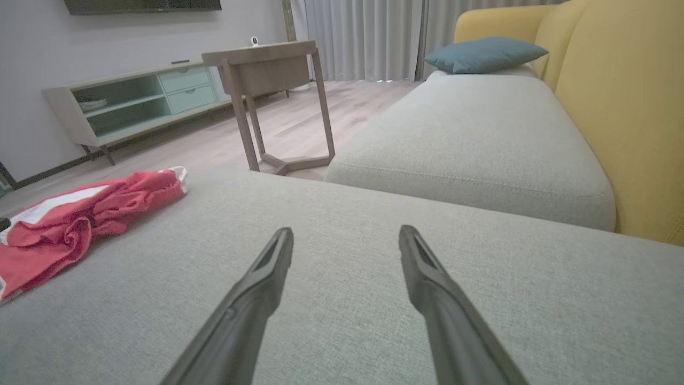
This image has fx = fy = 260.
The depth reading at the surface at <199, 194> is 17.2 inches.
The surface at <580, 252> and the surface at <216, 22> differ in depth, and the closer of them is the surface at <580, 252>.
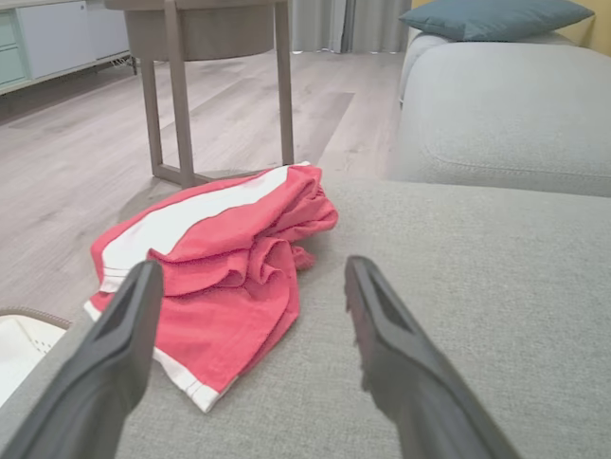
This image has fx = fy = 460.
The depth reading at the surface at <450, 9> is 68.8 inches.
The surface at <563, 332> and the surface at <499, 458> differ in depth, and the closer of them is the surface at <499, 458>.
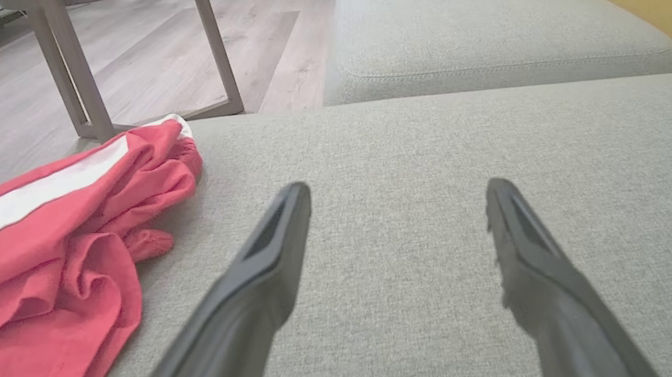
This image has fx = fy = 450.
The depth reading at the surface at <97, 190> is 11.1 inches.
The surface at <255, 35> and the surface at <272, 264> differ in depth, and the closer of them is the surface at <272, 264>.
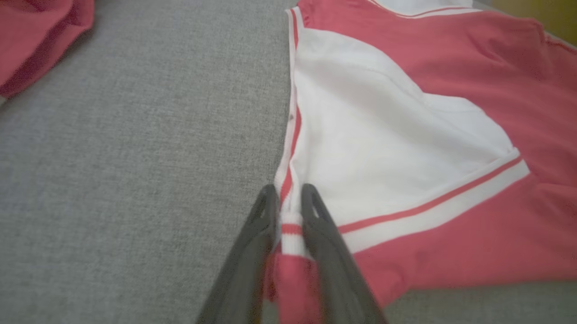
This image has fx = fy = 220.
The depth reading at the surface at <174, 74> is 5.1 inches.
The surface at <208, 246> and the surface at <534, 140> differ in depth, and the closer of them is the surface at <208, 246>.
